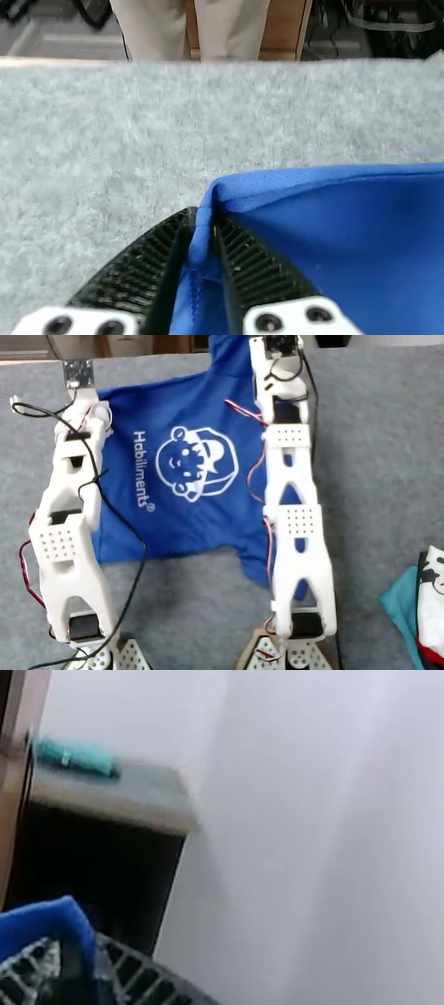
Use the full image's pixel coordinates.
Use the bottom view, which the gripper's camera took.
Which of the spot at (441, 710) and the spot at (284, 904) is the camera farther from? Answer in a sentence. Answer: Of the two, the spot at (441, 710) and the spot at (284, 904), the farther is the spot at (284, 904).
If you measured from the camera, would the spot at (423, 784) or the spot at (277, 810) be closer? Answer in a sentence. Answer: From the camera's viewpoint, the closer of the spot at (423, 784) and the spot at (277, 810) is the spot at (423, 784).
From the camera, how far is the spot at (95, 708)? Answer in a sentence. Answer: The range from the camera to the spot at (95, 708) is 1.34 meters.
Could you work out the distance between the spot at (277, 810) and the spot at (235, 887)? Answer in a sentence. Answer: Measured in 3D, the distance from the spot at (277, 810) to the spot at (235, 887) is 0.16 meters.
